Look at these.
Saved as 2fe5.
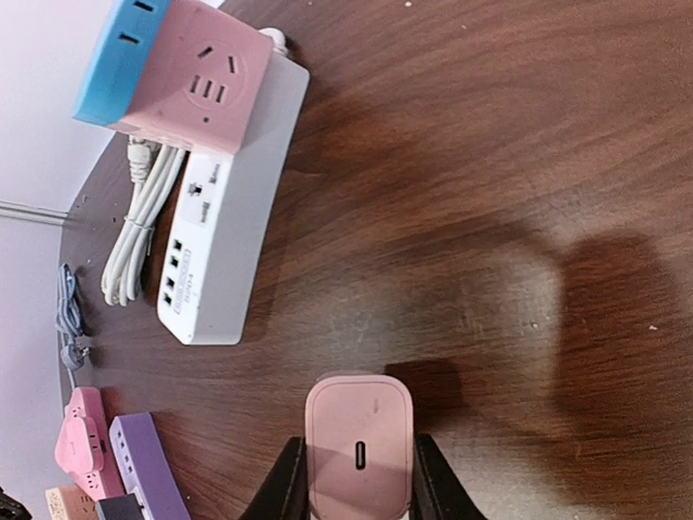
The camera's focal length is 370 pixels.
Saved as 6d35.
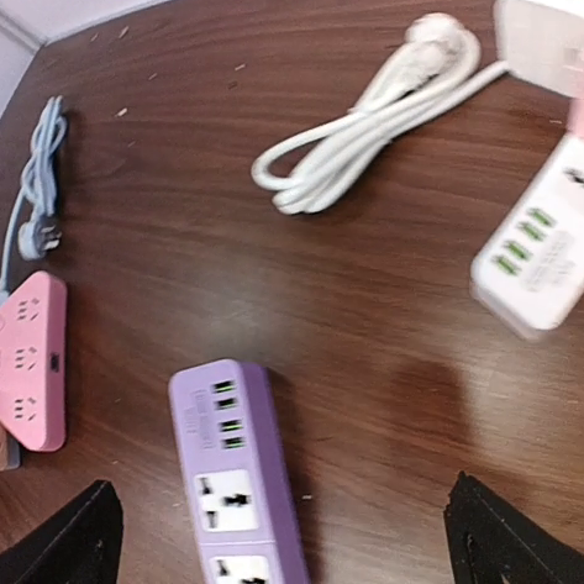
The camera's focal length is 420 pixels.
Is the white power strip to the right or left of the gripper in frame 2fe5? left
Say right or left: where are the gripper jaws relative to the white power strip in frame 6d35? left
